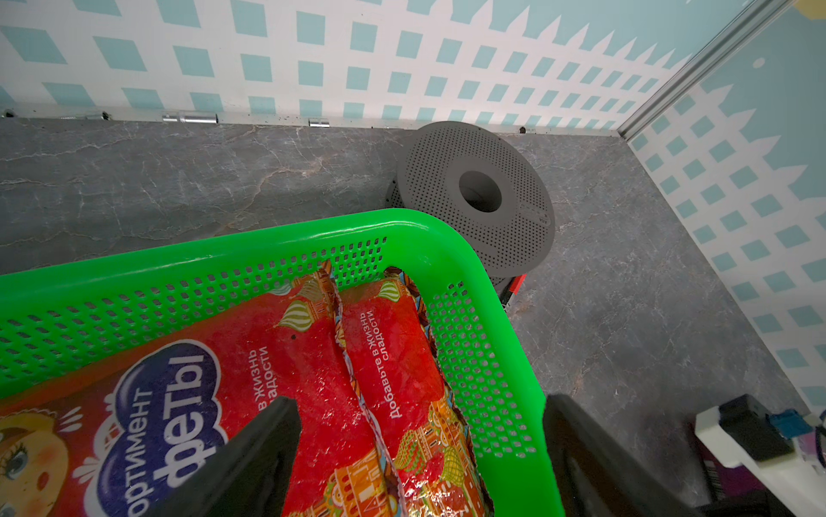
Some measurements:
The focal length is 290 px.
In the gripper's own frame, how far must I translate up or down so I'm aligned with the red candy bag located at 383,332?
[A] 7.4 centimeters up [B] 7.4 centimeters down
[B]
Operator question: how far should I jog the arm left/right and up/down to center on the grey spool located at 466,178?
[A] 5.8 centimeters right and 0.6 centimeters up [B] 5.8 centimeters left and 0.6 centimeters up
[A]
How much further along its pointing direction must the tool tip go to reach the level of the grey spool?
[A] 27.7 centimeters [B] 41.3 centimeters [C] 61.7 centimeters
[A]
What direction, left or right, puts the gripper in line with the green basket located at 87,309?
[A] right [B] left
[B]
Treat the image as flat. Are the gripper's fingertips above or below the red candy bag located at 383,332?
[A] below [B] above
[A]
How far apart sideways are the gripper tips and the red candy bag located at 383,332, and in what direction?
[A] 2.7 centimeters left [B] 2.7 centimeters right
[A]
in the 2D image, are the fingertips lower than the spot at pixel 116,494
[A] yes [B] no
[B]
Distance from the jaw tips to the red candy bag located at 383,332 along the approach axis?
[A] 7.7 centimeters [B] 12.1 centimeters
[B]
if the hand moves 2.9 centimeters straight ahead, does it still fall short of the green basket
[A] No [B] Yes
[B]
